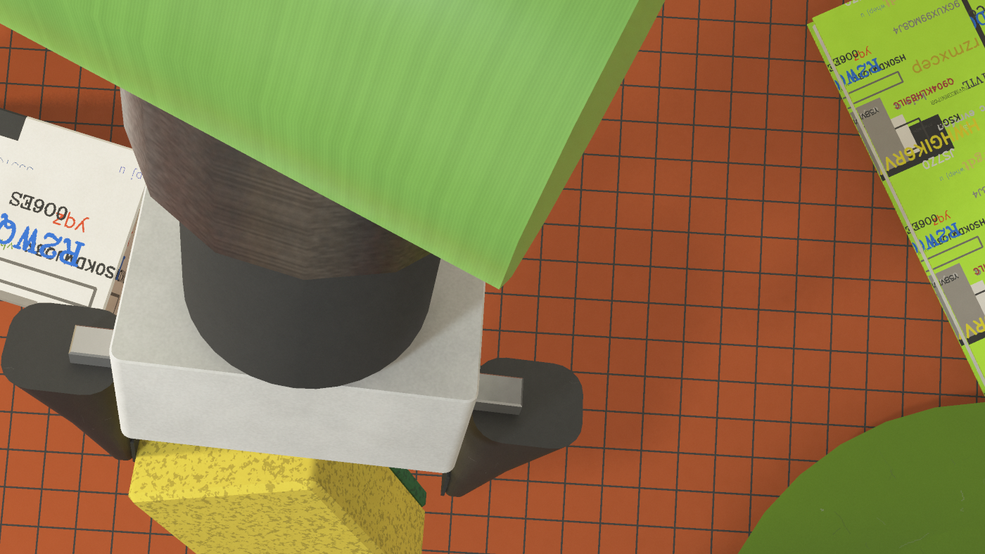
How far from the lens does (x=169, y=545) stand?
604 millimetres

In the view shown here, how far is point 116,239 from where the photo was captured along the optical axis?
1.763ft

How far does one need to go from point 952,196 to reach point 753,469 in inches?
5.67

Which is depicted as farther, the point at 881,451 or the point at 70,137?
the point at 881,451

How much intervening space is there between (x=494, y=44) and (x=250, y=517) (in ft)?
0.897

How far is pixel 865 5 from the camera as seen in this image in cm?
61.9

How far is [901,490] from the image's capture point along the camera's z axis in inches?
23.50

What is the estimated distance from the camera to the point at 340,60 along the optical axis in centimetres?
19.4

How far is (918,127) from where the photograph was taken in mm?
613

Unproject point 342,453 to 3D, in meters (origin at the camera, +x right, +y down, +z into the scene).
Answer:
(-0.038, 0.045, 0.367)

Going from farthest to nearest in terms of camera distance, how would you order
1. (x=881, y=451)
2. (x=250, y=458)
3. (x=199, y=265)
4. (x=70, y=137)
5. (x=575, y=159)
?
(x=881, y=451) → (x=70, y=137) → (x=250, y=458) → (x=199, y=265) → (x=575, y=159)

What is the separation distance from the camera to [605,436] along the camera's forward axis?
2.000ft

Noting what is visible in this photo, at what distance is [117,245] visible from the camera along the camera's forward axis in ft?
1.762

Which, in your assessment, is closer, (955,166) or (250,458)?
(250,458)

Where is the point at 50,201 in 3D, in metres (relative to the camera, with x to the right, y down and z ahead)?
(-0.166, -0.028, 0.539)

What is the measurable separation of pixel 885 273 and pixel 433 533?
22.4 cm

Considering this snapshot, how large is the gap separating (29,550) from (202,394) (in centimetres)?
30.3

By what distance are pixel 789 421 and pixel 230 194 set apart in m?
0.405

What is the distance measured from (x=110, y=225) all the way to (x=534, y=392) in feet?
0.706

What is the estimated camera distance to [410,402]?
13.39 inches

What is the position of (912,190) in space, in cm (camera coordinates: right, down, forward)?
(17.9, -3.7, 61.0)

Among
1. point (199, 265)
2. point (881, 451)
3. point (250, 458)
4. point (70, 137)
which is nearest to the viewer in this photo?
point (199, 265)
